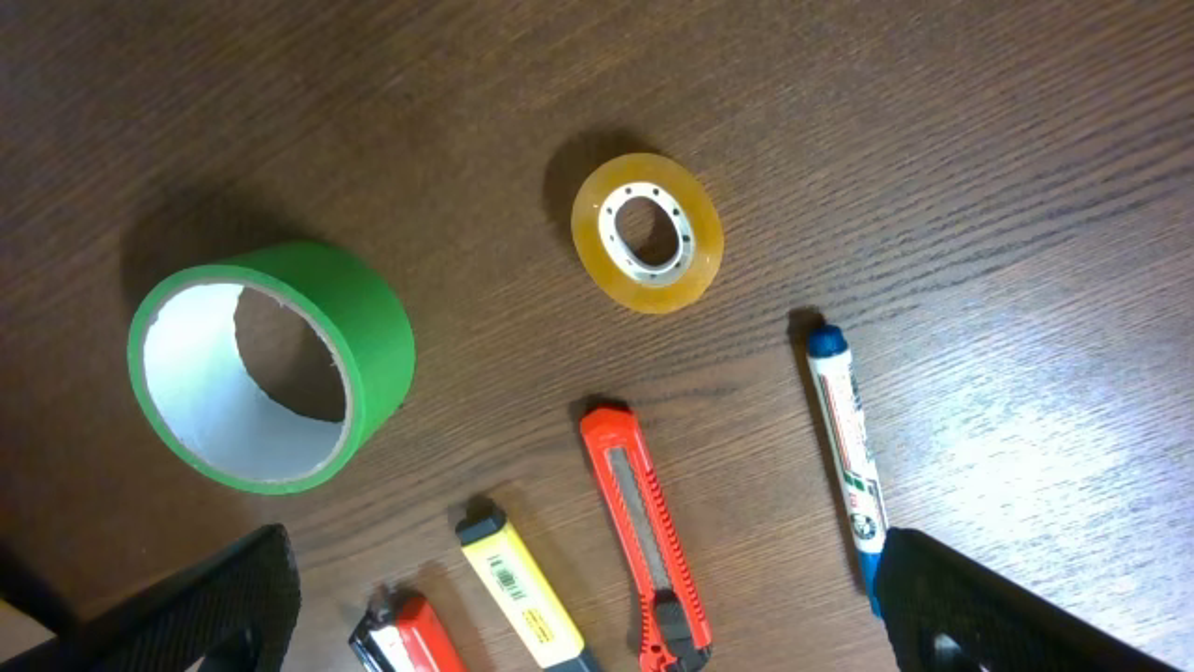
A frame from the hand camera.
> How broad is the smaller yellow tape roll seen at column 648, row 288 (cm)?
about 5.0 centimetres
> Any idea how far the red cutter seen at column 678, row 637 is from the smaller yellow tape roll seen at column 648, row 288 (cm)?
about 16.8 centimetres
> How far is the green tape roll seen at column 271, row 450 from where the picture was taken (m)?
about 0.245 metres
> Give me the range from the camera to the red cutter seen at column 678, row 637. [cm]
about 27.9 centimetres
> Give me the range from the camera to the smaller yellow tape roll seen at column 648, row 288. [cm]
about 22.4 centimetres
